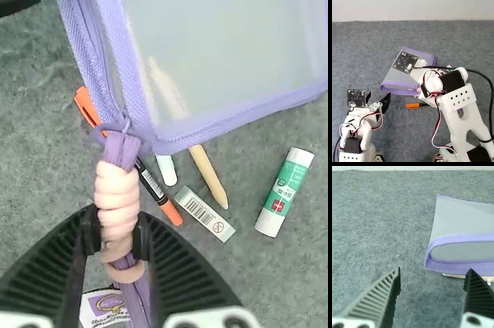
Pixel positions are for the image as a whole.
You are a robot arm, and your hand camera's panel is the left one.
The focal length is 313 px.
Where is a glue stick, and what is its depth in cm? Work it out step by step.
Location: (284, 191)
Edge pixels: (263, 234), (303, 150)
Size in the image = √((303 - 263)² + (234 - 150)²) = 93 px
Actual size ≈ 8.2 cm
Distance from the camera = focal length · actual size / size in the image = 313 · 8.2 / 93 = 27.6 cm
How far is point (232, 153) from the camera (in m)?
0.279
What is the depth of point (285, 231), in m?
0.305
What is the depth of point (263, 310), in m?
0.319
